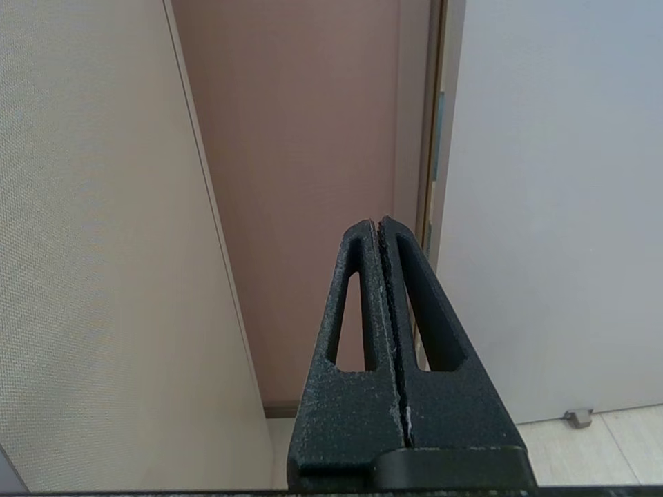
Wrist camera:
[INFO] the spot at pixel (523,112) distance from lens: 0.52 m
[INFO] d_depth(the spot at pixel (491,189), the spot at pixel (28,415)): 0.38 m
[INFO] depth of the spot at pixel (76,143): 0.26 m
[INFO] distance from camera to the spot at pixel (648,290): 0.69 m
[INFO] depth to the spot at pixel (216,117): 0.61 m
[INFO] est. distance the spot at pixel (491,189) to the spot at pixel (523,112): 0.10 m
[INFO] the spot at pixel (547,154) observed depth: 0.55 m
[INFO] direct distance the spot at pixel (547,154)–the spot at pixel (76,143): 0.51 m
